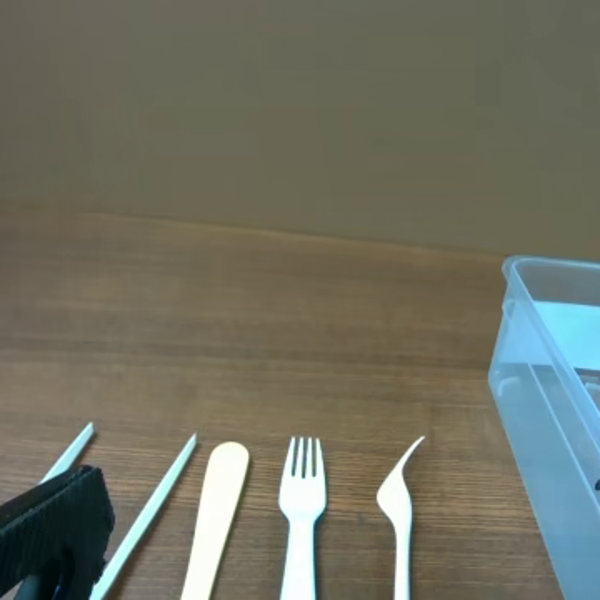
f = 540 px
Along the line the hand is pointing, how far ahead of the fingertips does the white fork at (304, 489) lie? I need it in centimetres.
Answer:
15.7 centimeters forward.
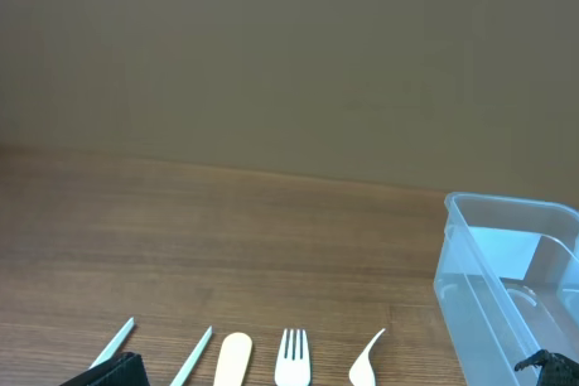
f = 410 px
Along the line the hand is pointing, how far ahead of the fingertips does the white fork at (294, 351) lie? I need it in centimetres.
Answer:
17.5 centimeters forward.
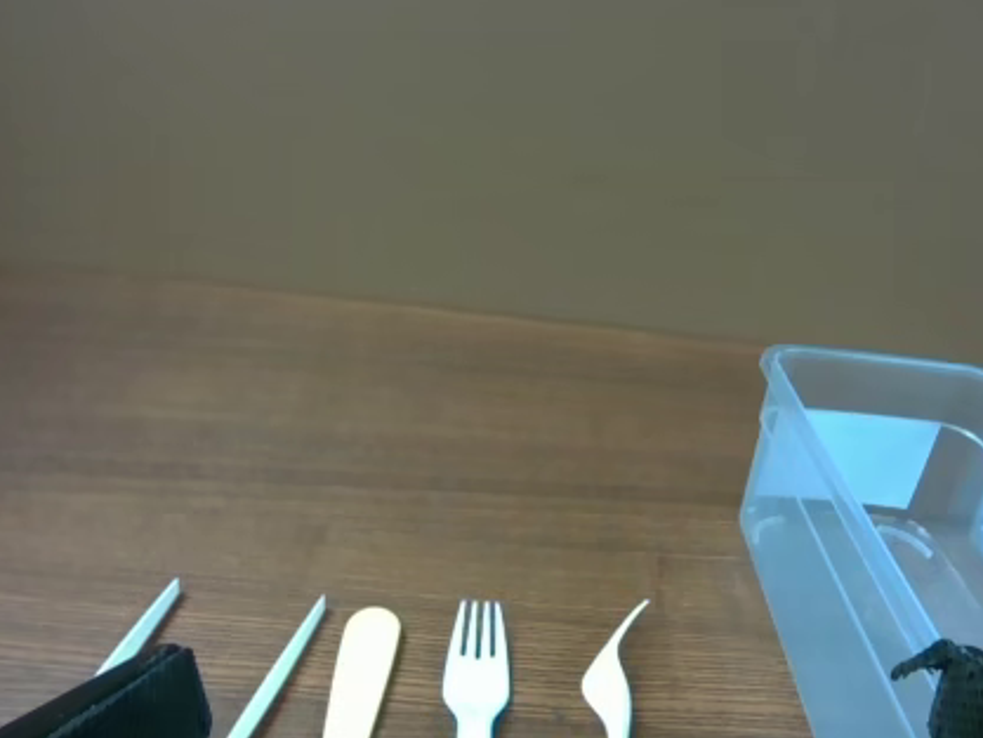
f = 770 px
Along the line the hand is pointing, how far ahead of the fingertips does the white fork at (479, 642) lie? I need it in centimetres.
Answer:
17.5 centimeters forward.
